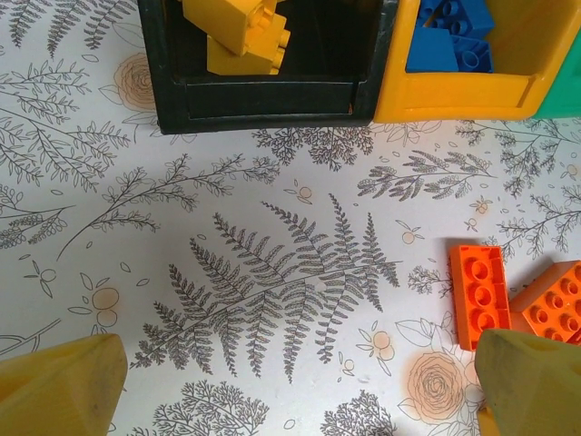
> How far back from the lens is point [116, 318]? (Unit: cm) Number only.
18.2
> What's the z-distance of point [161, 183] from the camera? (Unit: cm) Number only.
20.2
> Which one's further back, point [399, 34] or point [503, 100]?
point [503, 100]
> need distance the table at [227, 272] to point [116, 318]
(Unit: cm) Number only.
6.1
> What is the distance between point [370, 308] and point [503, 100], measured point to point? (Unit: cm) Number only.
15.8
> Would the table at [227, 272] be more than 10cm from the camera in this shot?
yes
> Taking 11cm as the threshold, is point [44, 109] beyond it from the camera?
yes
